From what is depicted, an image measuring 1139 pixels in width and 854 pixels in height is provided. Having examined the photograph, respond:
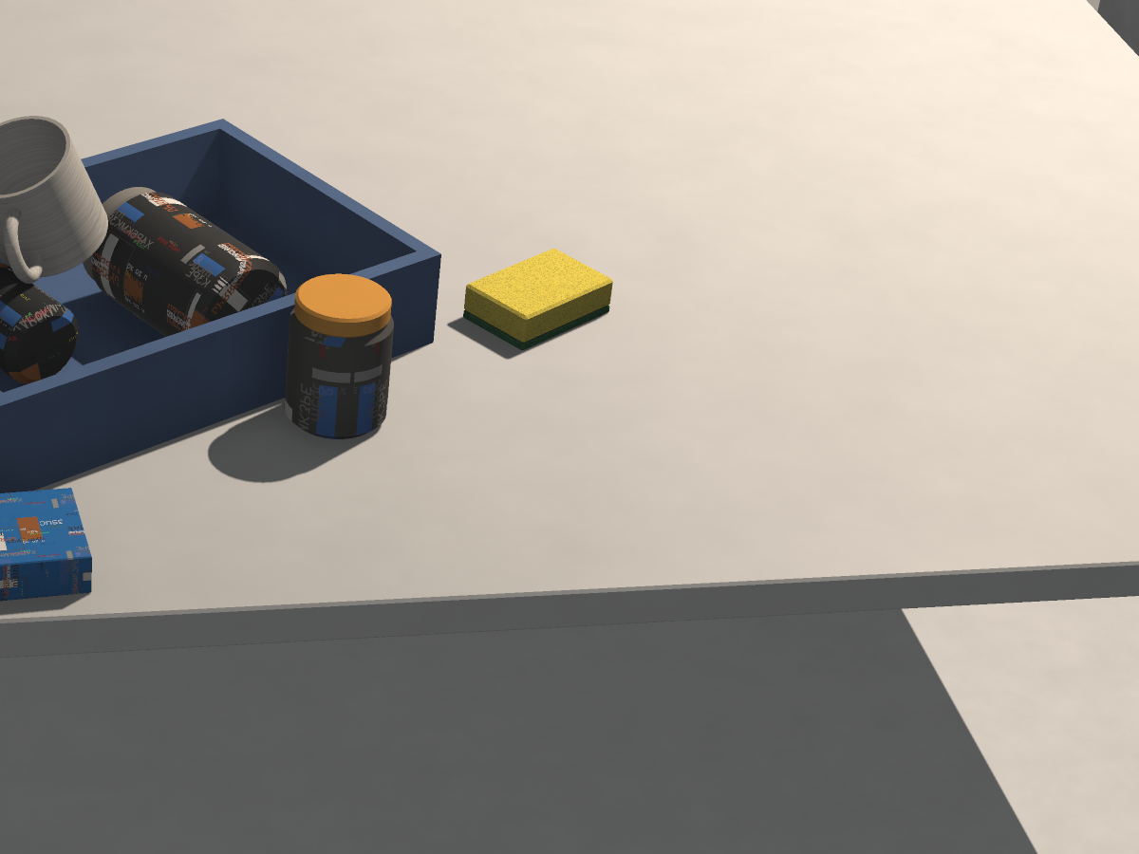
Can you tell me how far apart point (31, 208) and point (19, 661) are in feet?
3.60

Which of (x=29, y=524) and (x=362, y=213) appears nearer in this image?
(x=29, y=524)

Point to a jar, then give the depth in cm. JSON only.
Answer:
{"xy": [177, 264], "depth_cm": 195.6}

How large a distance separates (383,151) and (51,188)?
451mm

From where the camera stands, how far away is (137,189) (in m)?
2.03

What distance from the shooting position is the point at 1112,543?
6.304 feet

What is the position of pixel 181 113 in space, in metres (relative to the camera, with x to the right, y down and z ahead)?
(-0.327, -0.265, 2.338)

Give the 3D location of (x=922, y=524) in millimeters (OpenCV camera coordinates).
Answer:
(244, 67, 1916)

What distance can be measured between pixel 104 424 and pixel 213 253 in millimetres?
167

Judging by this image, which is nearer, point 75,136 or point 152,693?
point 75,136

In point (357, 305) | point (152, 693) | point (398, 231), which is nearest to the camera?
point (357, 305)

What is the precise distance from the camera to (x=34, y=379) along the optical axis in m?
1.93

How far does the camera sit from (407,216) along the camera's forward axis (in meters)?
2.22

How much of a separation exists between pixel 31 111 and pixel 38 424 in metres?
0.57

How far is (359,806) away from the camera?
2.78 m

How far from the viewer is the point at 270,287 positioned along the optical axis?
1972 millimetres

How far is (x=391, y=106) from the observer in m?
2.39

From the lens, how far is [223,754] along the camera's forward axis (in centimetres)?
282.7
